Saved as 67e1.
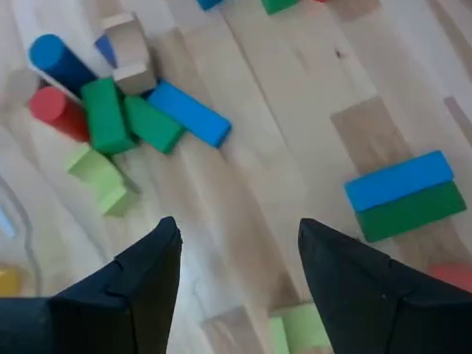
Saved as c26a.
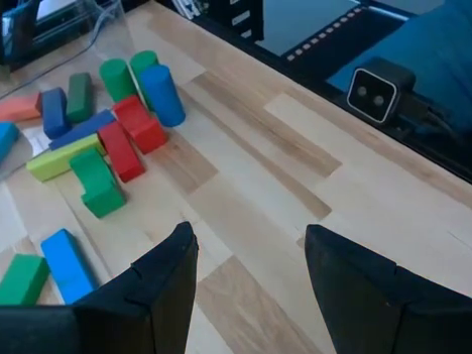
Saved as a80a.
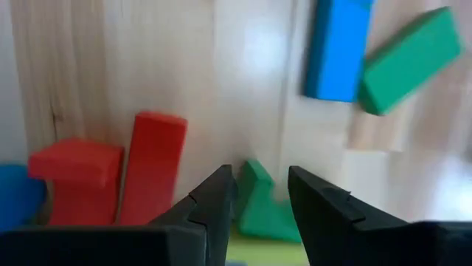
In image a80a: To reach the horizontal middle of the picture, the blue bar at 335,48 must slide left.
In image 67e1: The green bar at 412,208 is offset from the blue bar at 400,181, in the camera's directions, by 0.7cm right, 2.1cm down and 0.4cm back.
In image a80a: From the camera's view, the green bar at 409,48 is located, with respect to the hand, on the right.
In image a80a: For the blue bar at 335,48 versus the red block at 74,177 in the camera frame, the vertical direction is up.
